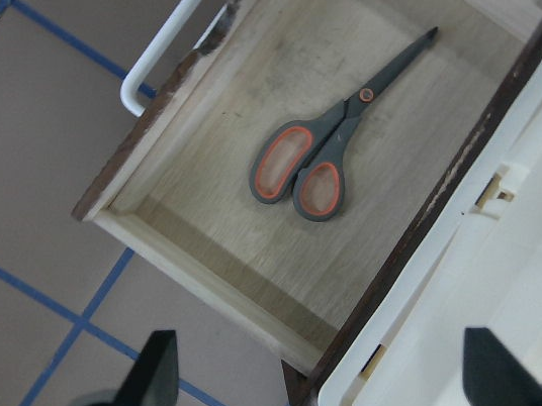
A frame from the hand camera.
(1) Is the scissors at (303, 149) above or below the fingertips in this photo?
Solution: above
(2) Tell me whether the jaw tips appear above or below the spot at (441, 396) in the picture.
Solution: above
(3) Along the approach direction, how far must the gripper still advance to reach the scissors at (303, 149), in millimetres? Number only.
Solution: 220
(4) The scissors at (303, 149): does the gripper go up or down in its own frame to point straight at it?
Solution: up
